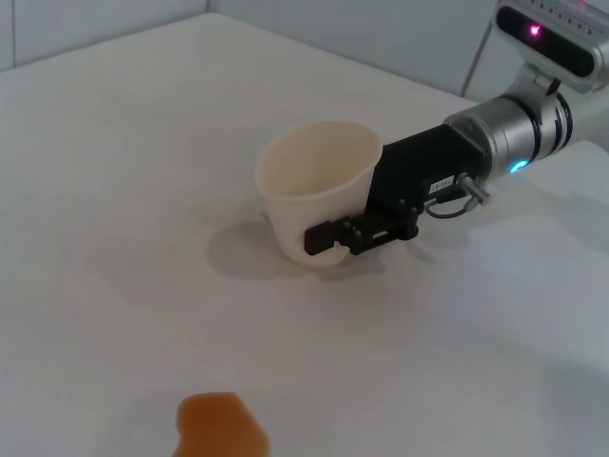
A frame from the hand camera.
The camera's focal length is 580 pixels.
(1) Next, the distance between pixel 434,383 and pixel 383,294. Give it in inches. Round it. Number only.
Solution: 3
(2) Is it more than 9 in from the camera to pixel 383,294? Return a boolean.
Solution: True
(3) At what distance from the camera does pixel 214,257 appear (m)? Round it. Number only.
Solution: 0.38
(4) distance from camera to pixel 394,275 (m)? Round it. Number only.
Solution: 0.42
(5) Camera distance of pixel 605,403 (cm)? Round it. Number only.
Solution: 36
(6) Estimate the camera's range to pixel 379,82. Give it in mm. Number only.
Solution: 786
